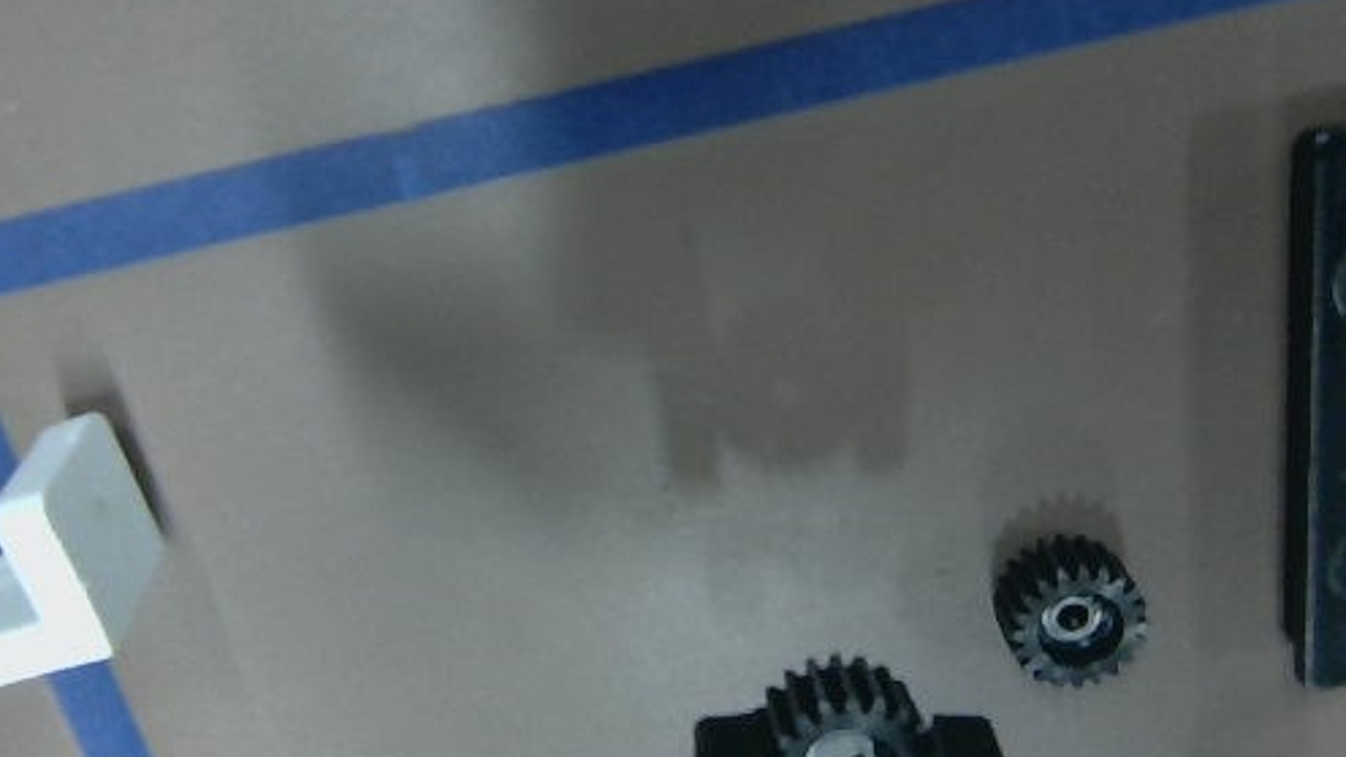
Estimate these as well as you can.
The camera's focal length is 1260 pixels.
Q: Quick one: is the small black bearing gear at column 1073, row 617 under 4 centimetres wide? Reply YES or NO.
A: YES
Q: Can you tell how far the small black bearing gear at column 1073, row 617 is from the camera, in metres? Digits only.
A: 0.196
